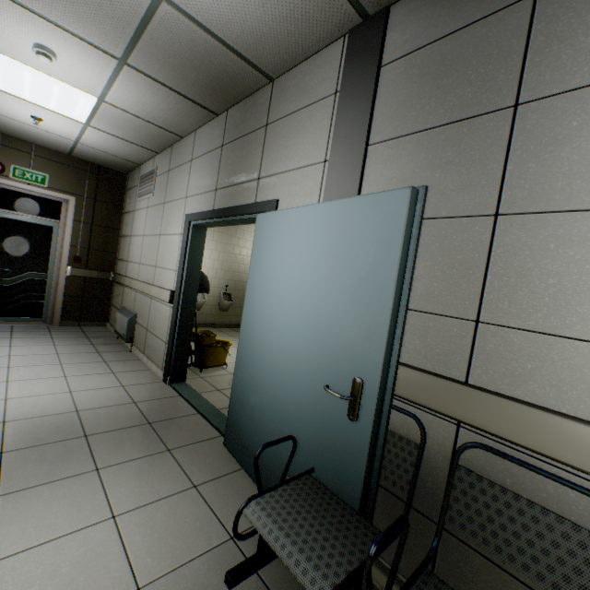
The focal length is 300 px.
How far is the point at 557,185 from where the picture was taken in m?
1.18

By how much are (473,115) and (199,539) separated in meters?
2.67

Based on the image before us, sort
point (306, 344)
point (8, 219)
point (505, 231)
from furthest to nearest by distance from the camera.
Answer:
point (8, 219) > point (306, 344) > point (505, 231)

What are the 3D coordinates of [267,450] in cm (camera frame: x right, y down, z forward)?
(-19, 109, 207)

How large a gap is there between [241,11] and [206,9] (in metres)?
0.25

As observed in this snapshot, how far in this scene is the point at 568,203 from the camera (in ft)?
3.79

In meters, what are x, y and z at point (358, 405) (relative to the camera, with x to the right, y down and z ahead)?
(0.32, 0.56, 1.49)

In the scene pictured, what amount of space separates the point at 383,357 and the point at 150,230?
4.63m

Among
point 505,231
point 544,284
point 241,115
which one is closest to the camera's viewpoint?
point 544,284

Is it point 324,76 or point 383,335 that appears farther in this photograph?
point 324,76

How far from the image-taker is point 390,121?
5.79 feet

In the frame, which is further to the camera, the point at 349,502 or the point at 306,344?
the point at 306,344

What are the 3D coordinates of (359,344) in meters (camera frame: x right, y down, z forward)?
(0.34, 0.26, 1.54)

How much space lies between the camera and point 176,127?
3832 mm

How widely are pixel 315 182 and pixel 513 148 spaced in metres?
1.21

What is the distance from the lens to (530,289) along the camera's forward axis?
122cm

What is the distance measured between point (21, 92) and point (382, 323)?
4.98m

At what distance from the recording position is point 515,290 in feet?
4.11

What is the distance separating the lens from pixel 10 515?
1641 mm

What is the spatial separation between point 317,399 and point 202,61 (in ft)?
9.54

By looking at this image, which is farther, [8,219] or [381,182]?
[8,219]

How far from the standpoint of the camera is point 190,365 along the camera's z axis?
4.55 meters

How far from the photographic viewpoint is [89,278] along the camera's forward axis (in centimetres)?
608
